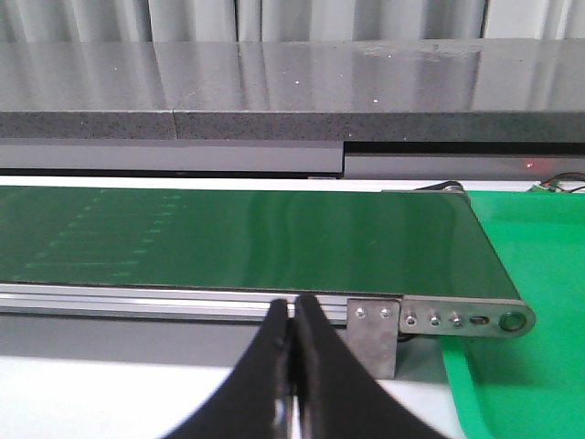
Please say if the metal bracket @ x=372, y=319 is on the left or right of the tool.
Right, no doubt.
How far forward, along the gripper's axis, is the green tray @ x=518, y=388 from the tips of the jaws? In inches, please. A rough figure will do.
Close to 5 inches.
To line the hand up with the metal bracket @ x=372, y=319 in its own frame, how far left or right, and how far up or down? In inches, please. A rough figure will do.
Go 2 inches right and 4 inches down.
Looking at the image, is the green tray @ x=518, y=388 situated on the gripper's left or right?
The green tray @ x=518, y=388? right.
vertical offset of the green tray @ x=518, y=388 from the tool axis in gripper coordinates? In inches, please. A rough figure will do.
Move the gripper 5 inches down.
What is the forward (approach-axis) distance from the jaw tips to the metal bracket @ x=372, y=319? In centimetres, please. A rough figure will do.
14 centimetres along the approach axis.
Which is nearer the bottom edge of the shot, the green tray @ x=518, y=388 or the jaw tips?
The green tray @ x=518, y=388 is nearer the bottom of the shot than the jaw tips.
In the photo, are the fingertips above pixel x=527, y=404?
Yes.
